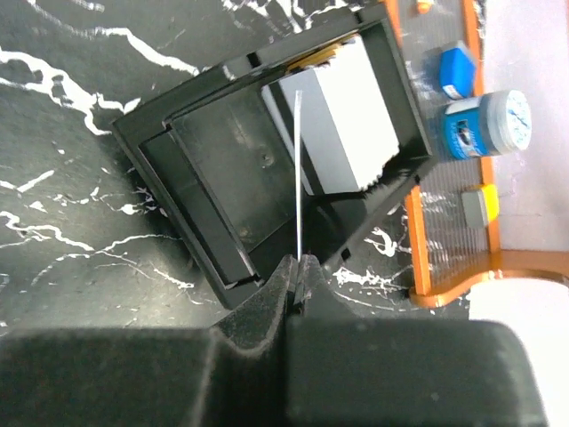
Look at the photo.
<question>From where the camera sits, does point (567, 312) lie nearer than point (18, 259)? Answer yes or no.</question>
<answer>no</answer>
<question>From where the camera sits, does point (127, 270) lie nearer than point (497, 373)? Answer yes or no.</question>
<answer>no</answer>
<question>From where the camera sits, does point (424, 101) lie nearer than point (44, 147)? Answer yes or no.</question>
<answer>no</answer>
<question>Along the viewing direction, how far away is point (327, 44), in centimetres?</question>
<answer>22.8 centimeters</answer>
